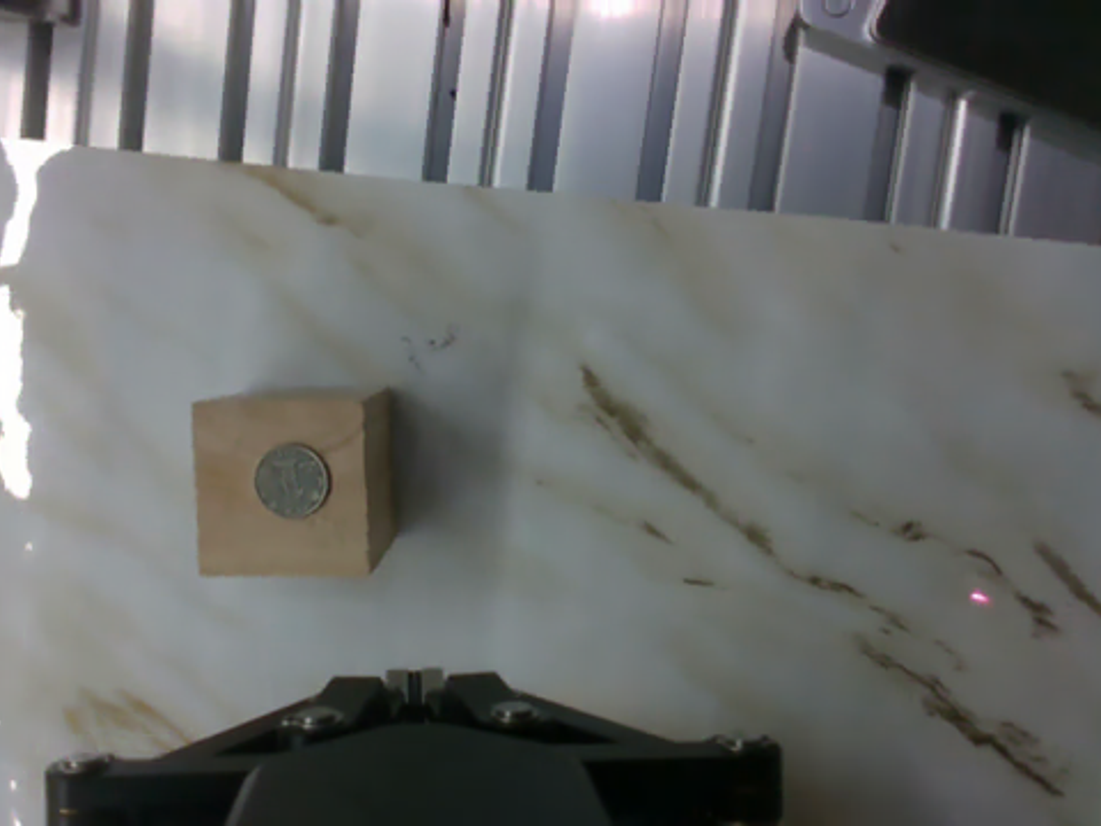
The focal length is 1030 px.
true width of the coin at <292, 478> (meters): 0.025
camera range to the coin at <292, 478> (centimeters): 34.1
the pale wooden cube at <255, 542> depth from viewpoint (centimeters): 34.6
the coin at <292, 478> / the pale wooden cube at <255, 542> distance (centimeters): 2.6
